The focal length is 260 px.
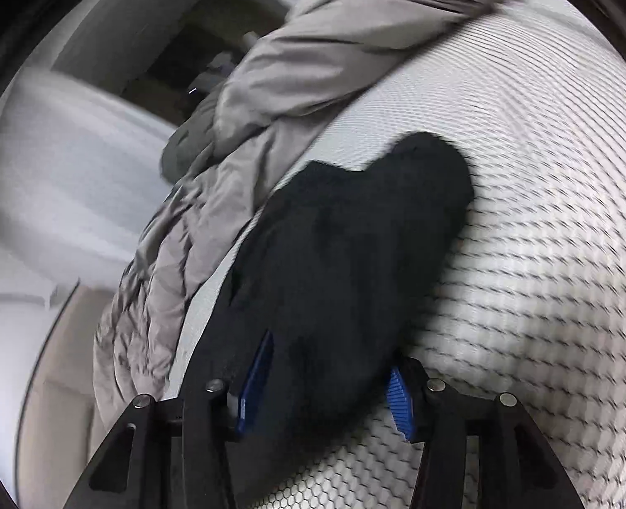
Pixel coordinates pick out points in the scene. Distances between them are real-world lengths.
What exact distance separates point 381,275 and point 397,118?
0.689 ft

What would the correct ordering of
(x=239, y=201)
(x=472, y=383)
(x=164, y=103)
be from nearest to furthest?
1. (x=472, y=383)
2. (x=239, y=201)
3. (x=164, y=103)

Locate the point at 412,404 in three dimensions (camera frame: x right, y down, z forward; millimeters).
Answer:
(32, 47, 66)

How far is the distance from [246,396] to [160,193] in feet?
5.89

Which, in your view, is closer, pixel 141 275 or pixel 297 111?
pixel 297 111

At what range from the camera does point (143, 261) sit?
684 mm

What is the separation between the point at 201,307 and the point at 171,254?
182mm

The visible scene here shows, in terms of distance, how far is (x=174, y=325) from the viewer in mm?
648

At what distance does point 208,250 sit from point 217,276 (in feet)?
0.21

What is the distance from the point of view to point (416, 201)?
130 millimetres

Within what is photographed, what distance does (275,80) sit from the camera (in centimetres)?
34.6

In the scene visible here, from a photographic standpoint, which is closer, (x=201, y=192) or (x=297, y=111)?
(x=297, y=111)

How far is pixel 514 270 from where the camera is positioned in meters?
0.10

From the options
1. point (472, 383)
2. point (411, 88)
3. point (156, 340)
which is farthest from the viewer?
point (156, 340)

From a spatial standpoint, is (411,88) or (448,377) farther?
(411,88)

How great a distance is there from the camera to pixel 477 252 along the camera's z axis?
117 millimetres

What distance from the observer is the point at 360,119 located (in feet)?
1.02

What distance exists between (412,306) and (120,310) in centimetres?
104.0

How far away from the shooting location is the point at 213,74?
2.50 metres

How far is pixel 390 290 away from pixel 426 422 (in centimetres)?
6.9

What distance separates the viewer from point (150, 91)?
2.33m

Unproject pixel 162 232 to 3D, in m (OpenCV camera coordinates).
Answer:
(-0.427, -0.067, 0.632)

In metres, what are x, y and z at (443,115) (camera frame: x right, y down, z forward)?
(0.117, -0.128, 0.184)
